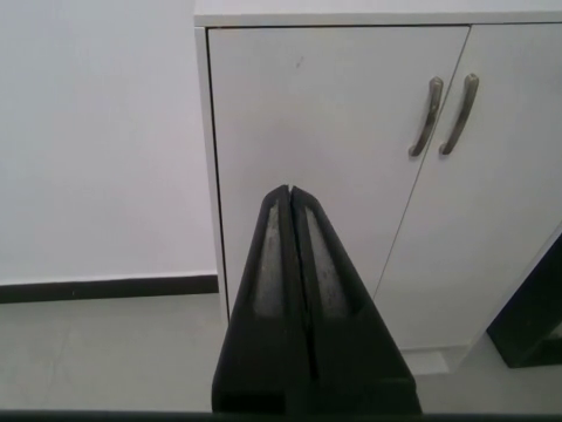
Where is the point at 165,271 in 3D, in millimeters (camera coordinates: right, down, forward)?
(-260, 135, 841)

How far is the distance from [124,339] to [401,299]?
1.921 ft

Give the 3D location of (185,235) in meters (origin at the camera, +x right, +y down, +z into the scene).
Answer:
(-0.198, 0.049, 0.778)

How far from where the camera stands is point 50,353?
2.559ft

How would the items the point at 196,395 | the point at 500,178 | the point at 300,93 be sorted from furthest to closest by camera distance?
the point at 196,395 → the point at 500,178 → the point at 300,93

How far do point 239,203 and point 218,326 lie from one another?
0.52 metres

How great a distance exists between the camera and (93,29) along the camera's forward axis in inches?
20.26

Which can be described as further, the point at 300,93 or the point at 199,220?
the point at 199,220

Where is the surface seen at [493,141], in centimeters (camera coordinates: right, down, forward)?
(22.3, -7.4, 41.6)

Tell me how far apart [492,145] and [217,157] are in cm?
29.3

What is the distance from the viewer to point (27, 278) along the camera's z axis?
2.639 feet

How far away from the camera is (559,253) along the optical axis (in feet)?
2.24

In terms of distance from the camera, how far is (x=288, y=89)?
33.7cm

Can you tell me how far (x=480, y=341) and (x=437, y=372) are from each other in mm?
133

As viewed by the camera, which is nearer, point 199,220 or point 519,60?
point 519,60

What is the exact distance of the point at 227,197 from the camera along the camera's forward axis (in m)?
0.40

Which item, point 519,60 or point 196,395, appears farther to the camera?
point 196,395

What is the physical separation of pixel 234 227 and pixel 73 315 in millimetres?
620

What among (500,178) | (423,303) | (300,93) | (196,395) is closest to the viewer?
(300,93)

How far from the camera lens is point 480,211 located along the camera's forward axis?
1.601ft

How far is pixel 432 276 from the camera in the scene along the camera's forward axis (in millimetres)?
567

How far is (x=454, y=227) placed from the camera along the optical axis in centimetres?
50.1

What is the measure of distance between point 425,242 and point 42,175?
0.63 meters
